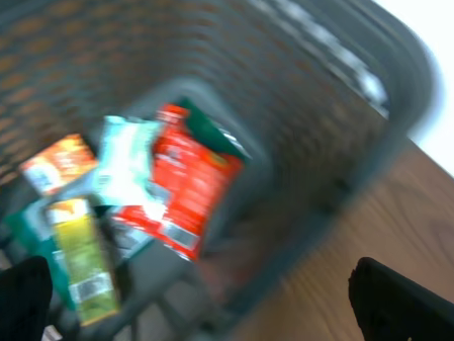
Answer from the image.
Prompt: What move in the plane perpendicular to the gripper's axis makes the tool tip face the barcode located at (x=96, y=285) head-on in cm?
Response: left by 10.8, down by 20.1

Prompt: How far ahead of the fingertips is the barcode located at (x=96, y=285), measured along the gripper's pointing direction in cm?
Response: 18.2

